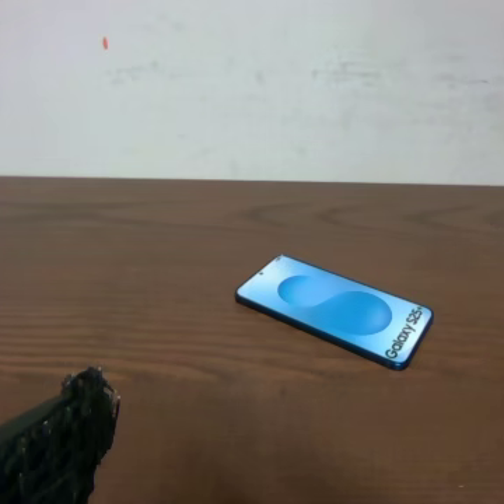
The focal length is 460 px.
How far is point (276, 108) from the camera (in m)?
0.57
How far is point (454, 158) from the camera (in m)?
0.62
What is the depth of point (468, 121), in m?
0.59
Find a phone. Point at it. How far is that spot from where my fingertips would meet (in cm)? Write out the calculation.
Where the fingertips would meet: pixel (310, 413), depth ≈ 9.5 cm
Phone: pixel (368, 321), depth ≈ 37.1 cm
Forward = object depth - fingertip depth = 37.1 - 9.5 = 27.6 cm
Right of the fingertips ≈ 4.5 cm
Down from the fingertips ≈ 2.2 cm
Straight-line distance = sqrt(forward^2 + right^2 + down^2) = sqrt(27.6^2 + 4.5^2 + 2.2^2) = 28.1 cm
